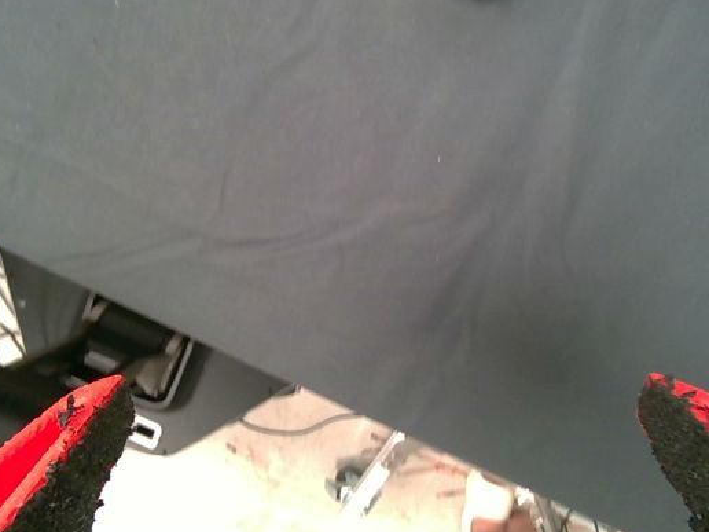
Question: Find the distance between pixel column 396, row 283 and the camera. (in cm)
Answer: 31.3 centimetres

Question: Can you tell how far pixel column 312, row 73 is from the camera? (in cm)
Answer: 28.1 centimetres

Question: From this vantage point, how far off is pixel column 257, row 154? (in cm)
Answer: 29.3 centimetres

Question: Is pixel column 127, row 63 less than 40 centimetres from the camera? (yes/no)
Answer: yes

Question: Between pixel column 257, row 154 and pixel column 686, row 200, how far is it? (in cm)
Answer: 24.1 centimetres

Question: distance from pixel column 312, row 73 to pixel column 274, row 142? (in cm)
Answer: 4.3 centimetres

